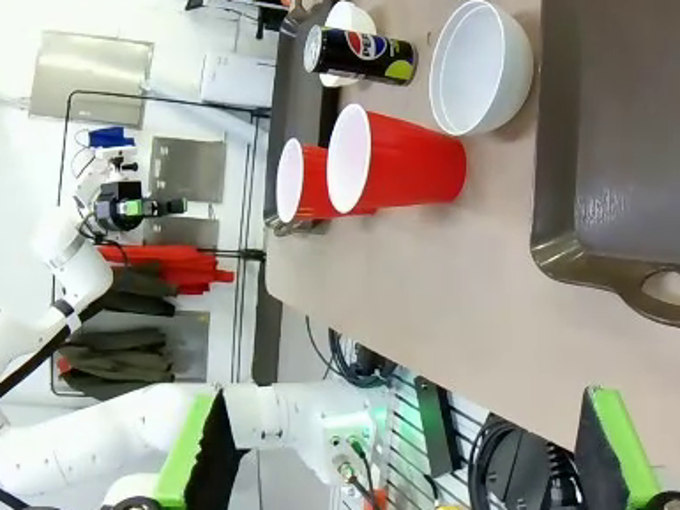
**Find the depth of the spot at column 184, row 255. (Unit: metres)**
4.315 m.

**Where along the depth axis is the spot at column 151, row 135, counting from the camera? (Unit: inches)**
169.1 in.

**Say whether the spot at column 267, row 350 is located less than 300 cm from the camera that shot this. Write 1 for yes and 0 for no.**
0

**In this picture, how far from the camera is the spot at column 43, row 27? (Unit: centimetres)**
387.8 cm.

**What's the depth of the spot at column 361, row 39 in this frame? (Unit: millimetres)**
650 mm.

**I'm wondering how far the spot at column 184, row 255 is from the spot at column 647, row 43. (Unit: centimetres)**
415.0 cm.

